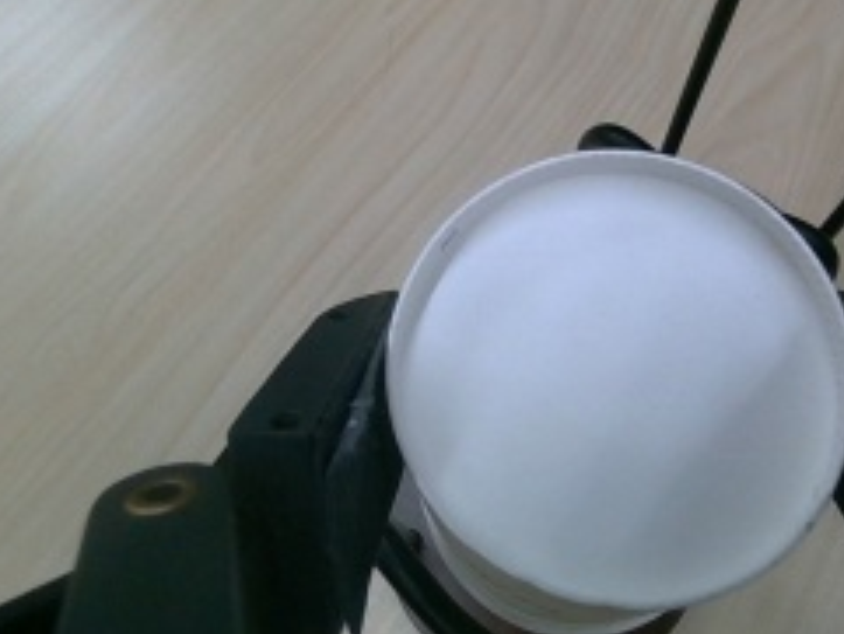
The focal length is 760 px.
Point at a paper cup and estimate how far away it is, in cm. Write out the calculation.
Pixel: (621, 355)
Endpoints: (543, 161), (700, 596)
Size in pixels = sqrt((700 - 543)^2 + (596 - 161)^2) = 462 px
Physical size ≈ 5.0 cm
Distance from the camera = focal length * physical size / size in pixels = 760 * 5.0 / 462 = 8.2 cm
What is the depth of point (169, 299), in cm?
29.1
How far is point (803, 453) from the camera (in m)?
0.081
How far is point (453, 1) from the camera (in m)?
0.362
